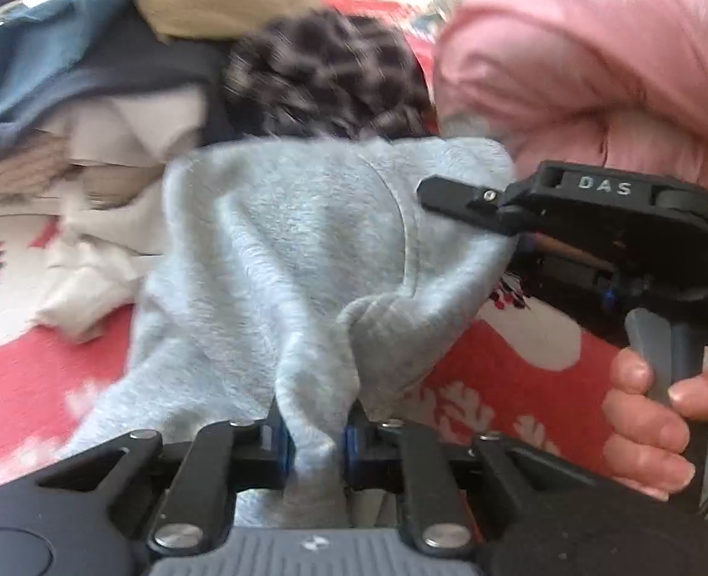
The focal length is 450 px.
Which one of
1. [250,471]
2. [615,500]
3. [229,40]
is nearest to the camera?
[615,500]

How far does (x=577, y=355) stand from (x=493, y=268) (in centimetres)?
19.0

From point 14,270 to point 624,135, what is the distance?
1.655 feet

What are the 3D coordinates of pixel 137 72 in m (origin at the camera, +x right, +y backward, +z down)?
(-0.175, -0.317, -0.180)

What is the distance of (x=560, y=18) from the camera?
0.28m

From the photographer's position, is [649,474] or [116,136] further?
[116,136]

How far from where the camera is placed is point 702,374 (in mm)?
149

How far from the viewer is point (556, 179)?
179 millimetres

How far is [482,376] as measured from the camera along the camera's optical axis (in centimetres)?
30.0

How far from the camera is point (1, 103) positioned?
12.89 inches

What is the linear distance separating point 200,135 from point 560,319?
33.4cm

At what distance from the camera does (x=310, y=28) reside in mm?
405

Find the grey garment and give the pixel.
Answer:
[285, 270]

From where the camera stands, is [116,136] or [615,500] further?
[116,136]

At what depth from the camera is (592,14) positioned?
0.27 m

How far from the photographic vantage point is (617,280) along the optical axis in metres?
0.19

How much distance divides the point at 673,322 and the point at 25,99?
49.9cm

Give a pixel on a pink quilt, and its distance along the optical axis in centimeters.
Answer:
(614, 45), 26.2 centimeters

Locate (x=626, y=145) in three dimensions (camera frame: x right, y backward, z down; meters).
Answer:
(0.224, -0.312, -0.115)
